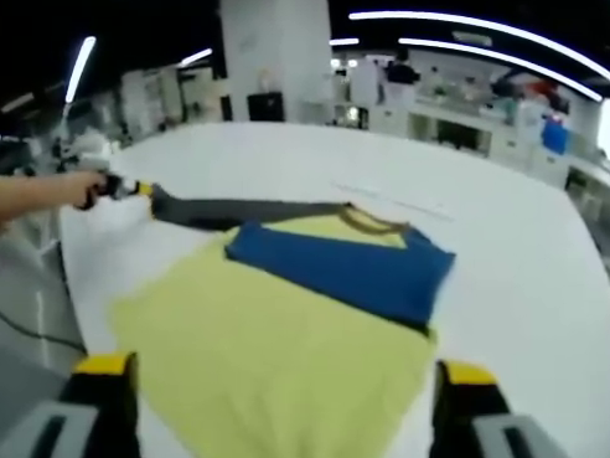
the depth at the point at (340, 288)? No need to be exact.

around 313 mm

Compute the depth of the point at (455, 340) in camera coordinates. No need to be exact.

around 236 mm

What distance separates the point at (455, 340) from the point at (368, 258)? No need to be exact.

around 166 mm

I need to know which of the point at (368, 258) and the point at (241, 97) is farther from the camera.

the point at (241, 97)

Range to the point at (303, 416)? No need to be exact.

around 182 mm

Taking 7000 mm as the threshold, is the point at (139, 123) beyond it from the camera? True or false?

false

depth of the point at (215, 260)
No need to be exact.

around 371 mm

